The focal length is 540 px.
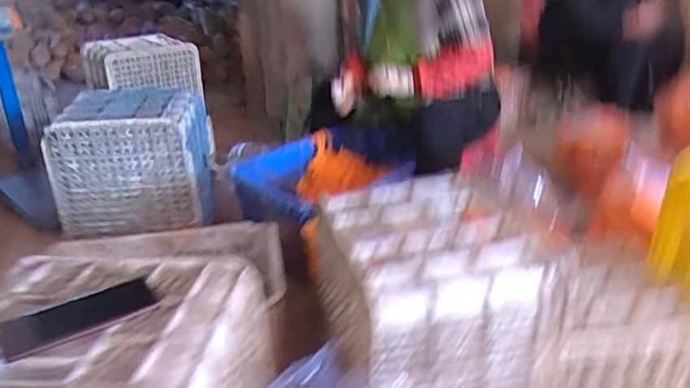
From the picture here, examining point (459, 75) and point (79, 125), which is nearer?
point (79, 125)

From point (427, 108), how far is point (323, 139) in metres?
0.373

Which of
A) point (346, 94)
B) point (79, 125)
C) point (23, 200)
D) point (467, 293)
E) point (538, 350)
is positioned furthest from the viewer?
point (23, 200)

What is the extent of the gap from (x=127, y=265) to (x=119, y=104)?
992 mm

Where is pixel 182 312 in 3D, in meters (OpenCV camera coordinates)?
(-0.191, 0.139, 0.630)

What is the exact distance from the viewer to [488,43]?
4.512 feet

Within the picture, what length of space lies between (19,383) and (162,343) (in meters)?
0.136

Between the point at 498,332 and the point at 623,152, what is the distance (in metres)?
1.093

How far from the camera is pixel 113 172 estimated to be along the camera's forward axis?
4.551 feet

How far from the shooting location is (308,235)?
1.288 m

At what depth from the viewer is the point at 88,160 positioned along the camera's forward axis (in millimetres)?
1377

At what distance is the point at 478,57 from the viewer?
1.475 m

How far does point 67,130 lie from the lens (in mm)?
1342

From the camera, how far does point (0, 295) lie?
689mm

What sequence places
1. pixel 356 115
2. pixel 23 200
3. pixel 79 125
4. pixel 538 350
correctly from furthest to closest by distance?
pixel 23 200 > pixel 356 115 > pixel 79 125 > pixel 538 350

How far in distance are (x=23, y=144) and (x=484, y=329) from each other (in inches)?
92.03

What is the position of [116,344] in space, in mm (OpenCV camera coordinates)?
(-250, 165, 587)

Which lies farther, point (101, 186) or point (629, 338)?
point (101, 186)

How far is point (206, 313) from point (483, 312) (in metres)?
0.345

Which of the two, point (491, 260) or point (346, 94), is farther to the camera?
point (346, 94)

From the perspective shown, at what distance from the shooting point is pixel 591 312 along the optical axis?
2.893 ft

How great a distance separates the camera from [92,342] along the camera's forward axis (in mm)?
585

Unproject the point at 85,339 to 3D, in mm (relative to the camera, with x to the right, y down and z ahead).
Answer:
(-284, 160, 588)
